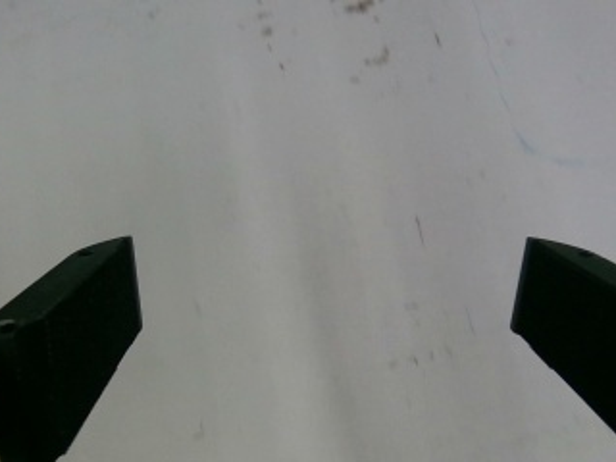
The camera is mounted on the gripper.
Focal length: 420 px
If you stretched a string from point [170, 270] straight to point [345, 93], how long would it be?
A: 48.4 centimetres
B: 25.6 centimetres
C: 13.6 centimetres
C
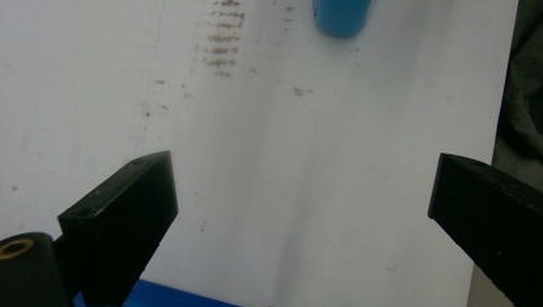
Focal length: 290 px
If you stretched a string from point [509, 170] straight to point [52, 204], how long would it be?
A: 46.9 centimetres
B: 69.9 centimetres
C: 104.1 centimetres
A
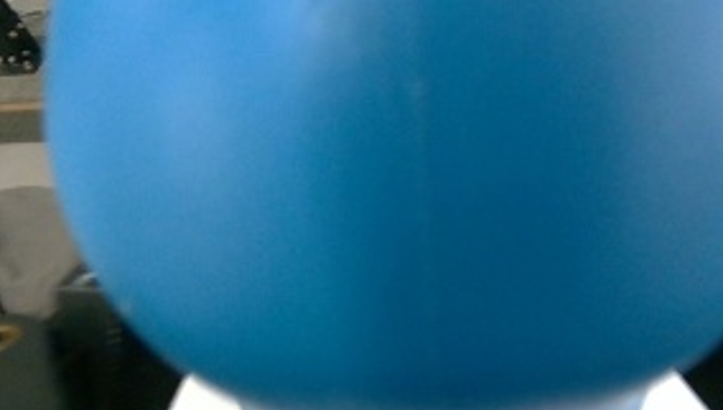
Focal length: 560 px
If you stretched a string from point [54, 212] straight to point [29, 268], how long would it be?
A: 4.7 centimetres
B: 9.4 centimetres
A
